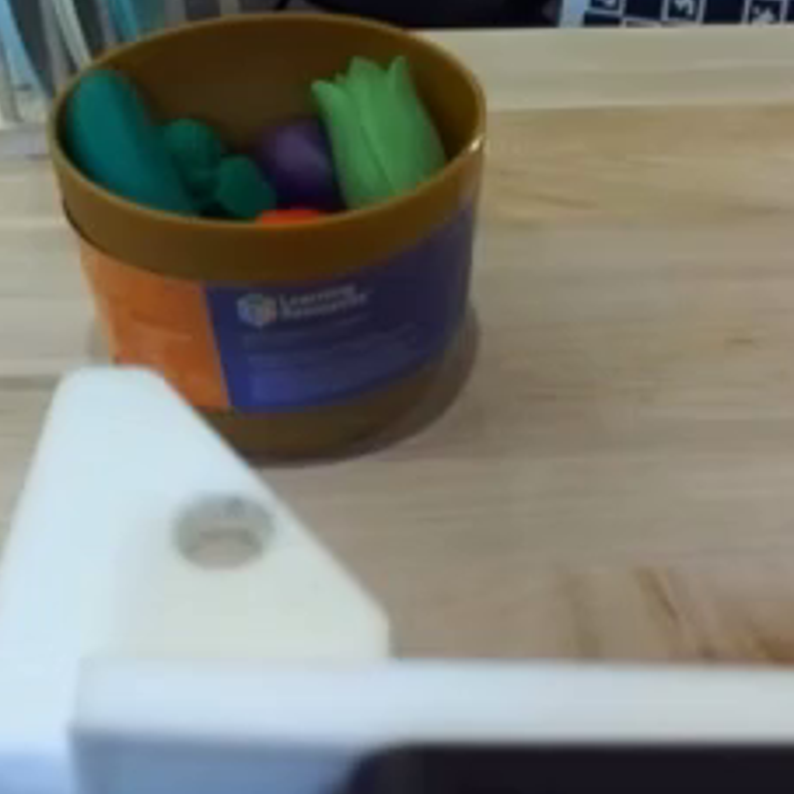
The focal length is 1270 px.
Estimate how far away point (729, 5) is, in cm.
166.3
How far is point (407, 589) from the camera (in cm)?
36.7
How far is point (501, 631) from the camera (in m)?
0.355
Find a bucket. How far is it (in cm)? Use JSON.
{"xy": [299, 320], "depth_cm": 36.8}
